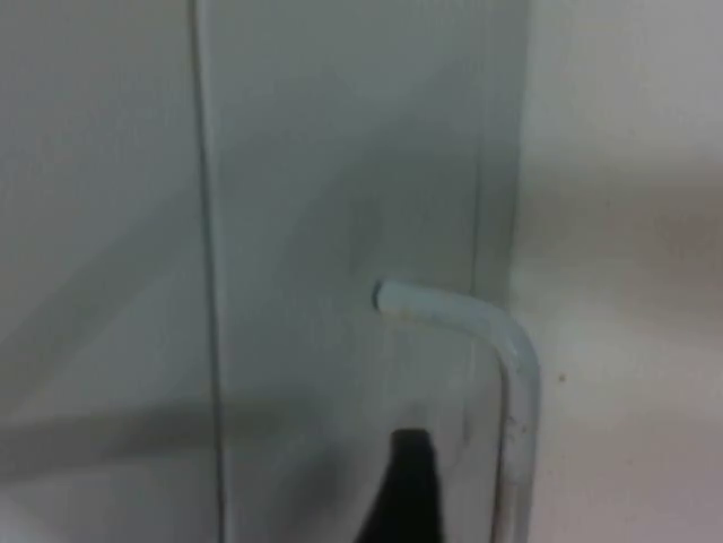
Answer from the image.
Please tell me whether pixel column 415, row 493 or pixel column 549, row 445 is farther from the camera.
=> pixel column 549, row 445
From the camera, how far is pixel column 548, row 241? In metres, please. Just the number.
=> 0.154
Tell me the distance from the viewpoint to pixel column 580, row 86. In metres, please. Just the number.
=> 0.144
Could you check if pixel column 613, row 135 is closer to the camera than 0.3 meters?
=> yes
